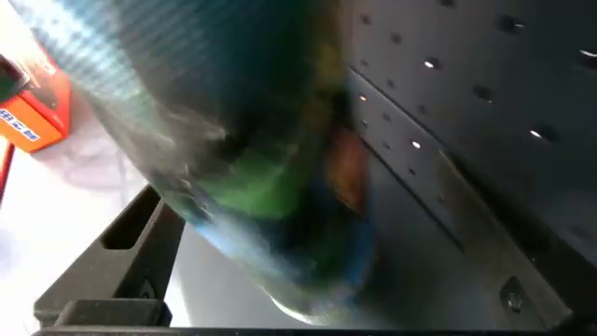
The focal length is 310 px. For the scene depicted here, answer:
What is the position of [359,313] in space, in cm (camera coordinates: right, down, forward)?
(3.5, 8.3, 17.2)

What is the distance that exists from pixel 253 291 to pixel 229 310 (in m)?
0.02

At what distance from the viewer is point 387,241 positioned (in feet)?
0.64

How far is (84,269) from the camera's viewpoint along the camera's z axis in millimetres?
70

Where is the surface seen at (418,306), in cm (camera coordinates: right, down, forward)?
(6.7, 7.7, 16.8)

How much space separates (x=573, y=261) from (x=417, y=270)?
11.6 cm

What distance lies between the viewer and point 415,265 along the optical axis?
0.18 m

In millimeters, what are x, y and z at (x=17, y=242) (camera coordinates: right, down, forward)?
(-221, 59, 238)

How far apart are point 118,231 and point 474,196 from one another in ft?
0.34

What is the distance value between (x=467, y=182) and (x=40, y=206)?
0.32m

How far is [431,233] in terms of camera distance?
191 millimetres

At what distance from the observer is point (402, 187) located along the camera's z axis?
0.21 meters

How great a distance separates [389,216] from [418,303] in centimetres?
5.7

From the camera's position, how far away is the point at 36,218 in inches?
9.86

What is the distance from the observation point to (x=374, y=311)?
0.17 meters

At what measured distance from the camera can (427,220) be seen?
0.20 meters

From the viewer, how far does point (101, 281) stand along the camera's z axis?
67 mm
